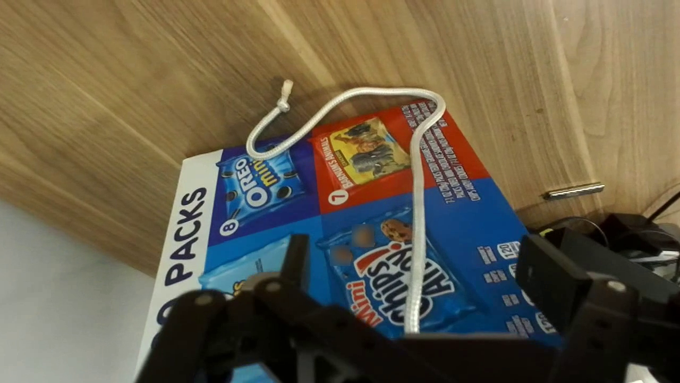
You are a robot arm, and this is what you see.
How far away does pixel <531, 144> sit from the point where this was shot? No need to be exact.
=> 15 inches.
Tell me whether pixel <32, 241> is closer to the camera than pixel <598, 321>.
=> Nope.
Looking at this photo, is pixel <337, 154> farther from the camera than pixel <355, 300>?
=> Yep.
